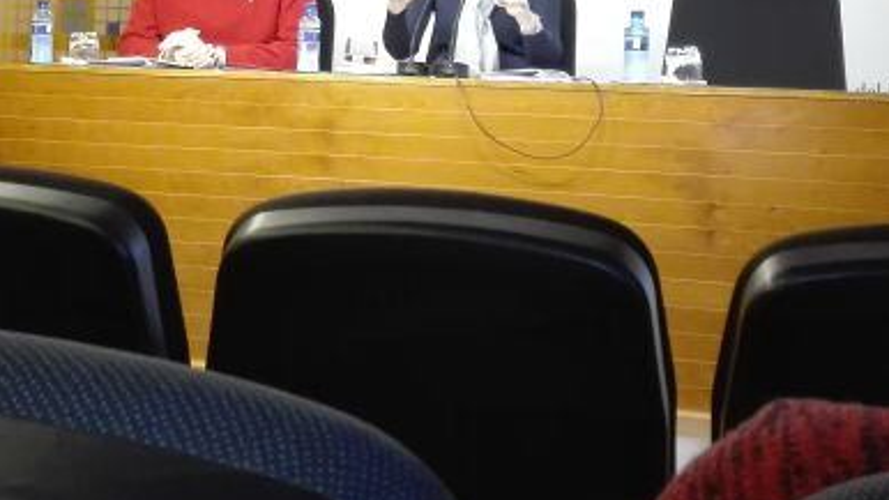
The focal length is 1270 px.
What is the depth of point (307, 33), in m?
3.691
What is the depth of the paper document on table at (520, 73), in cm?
298.6
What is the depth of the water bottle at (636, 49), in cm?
334.6
